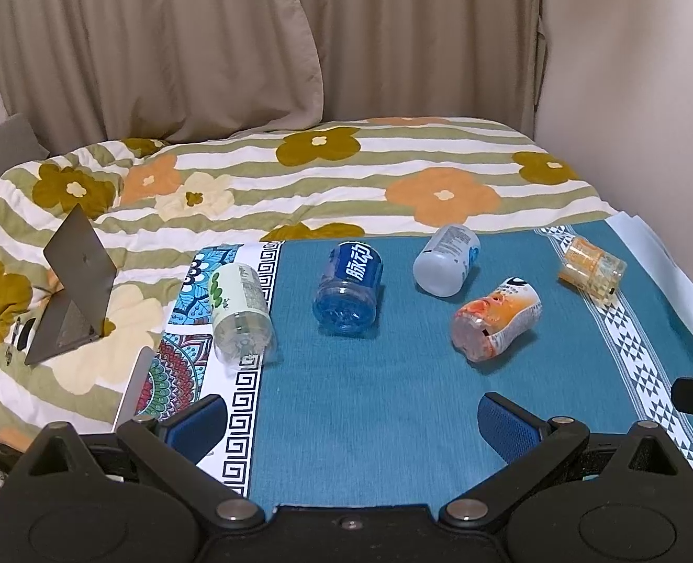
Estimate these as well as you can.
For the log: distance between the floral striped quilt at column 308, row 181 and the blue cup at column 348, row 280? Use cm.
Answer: 71.8 centimetres
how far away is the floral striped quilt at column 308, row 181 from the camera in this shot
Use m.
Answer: 1.046 metres
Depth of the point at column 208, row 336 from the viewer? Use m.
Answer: 0.428 metres
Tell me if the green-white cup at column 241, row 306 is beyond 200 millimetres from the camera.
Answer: yes
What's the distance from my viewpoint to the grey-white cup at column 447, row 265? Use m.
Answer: 0.413 metres
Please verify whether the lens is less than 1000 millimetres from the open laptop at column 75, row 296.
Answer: yes
